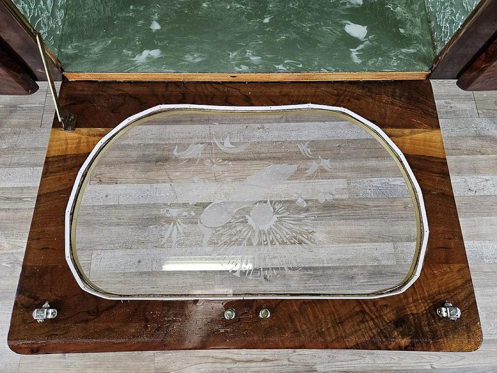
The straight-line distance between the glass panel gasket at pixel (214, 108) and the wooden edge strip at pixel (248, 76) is 9.3 centimeters.
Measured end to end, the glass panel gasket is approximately 63.7 centimeters.
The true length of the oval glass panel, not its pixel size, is 62.9 centimeters.
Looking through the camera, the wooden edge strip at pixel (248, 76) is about 104.5 centimeters away.
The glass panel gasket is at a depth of 102.7 centimeters.
